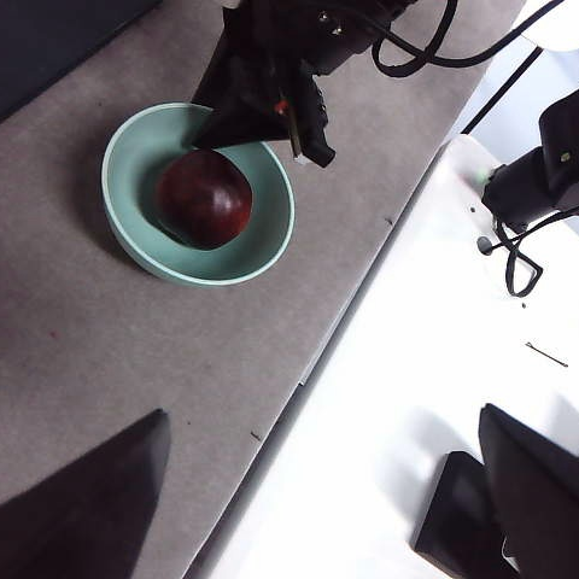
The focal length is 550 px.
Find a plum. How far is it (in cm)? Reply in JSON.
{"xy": [204, 198], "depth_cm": 33.4}
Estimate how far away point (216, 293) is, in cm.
38.3
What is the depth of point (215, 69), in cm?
35.7
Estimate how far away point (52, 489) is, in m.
0.087
